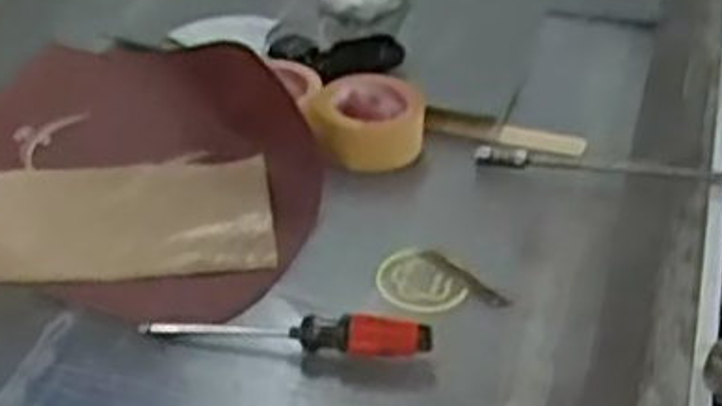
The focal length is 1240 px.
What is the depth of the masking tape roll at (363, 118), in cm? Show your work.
Endpoints: (300, 110), (426, 110)
Real size: about 12.4 cm
Size in the image = 426 - 300 = 126 px
Distance from the camera = focal length * real size / size in the image = 1240 * 12.4 / 126 = 122.0 cm
